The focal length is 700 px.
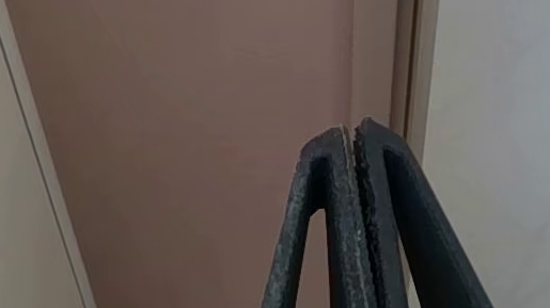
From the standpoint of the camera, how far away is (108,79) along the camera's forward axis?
1.904ft

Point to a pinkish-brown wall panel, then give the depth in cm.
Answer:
(182, 53), 56.8 cm

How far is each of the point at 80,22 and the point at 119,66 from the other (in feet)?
0.150

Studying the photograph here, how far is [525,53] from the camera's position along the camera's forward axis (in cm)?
49.9

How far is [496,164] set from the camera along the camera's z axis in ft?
1.812

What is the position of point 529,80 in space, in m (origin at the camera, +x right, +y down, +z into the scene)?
(0.188, -0.054, 0.510)

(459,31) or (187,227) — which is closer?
(459,31)

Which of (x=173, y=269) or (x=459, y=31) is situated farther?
(x=173, y=269)

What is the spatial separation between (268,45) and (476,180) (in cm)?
20.1

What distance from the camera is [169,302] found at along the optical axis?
0.725m

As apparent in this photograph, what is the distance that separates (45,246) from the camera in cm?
50.3

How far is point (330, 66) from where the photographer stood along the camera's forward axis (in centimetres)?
57.6

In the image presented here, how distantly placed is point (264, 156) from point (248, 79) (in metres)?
0.078

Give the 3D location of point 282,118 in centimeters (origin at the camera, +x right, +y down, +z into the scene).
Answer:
(0.7, -3.0, 60.2)

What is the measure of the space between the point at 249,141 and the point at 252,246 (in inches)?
4.81

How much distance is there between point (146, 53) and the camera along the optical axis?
22.37 inches

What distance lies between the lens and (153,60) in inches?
22.46
